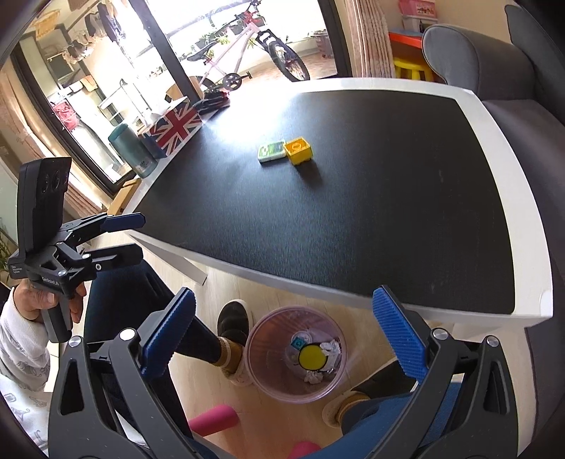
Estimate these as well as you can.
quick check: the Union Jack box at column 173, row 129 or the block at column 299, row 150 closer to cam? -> The block, I think.
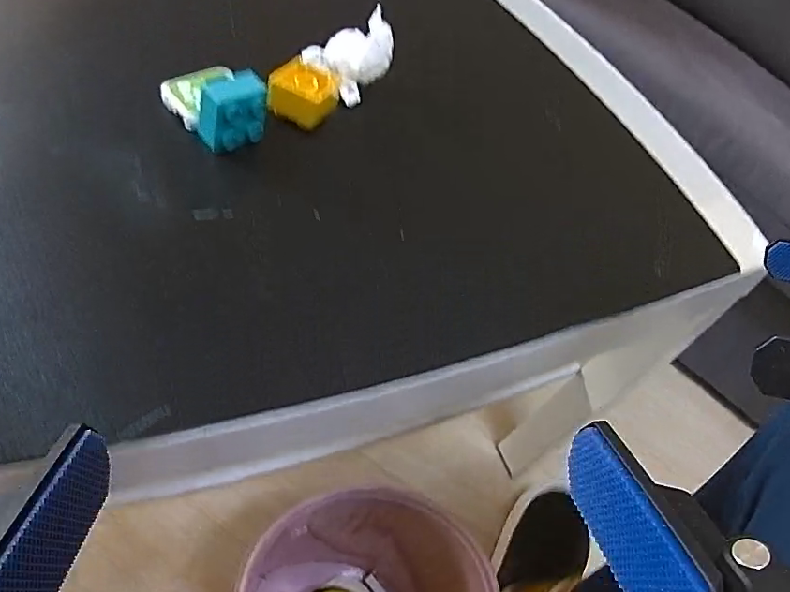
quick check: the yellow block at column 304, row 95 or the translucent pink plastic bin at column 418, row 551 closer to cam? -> The yellow block, I think.
